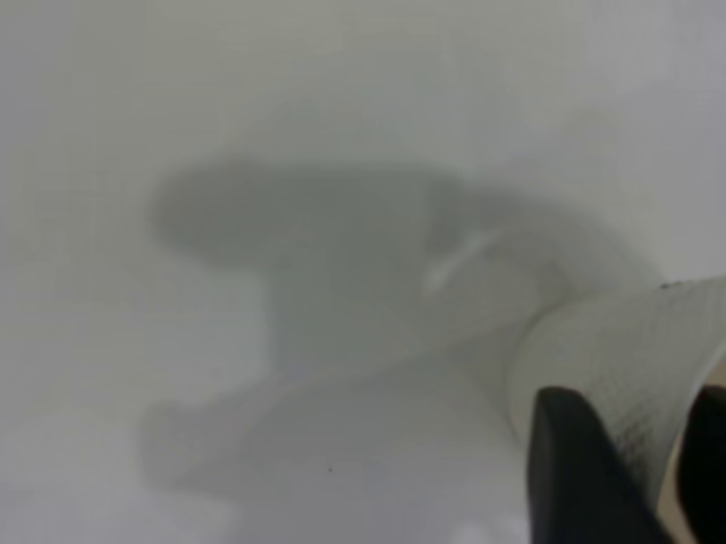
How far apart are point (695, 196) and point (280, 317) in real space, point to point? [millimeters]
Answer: About 160 mm
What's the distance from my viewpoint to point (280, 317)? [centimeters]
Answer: About 24.0 cm
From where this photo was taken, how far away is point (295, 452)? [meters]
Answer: About 0.241 m
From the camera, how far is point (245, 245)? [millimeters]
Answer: About 242 mm
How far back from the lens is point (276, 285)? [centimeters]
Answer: About 24.0 cm
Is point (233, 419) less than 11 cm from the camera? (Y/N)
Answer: N
